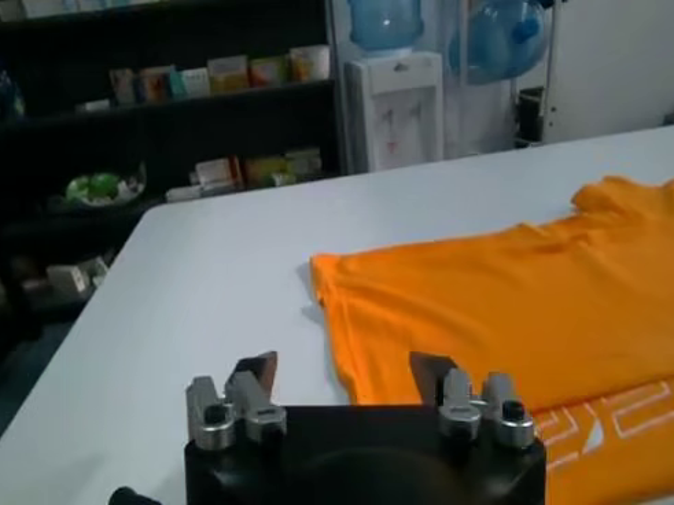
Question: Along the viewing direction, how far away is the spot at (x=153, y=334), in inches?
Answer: 16.5 inches

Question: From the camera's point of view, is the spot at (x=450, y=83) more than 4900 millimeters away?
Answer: nope

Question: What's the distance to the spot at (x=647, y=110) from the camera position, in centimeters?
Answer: 219.2 centimeters

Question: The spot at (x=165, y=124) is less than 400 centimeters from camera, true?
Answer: yep

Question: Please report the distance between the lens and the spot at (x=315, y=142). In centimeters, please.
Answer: 197.2 centimeters

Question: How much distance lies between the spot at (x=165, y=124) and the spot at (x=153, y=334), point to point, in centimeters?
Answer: 164.8 centimeters

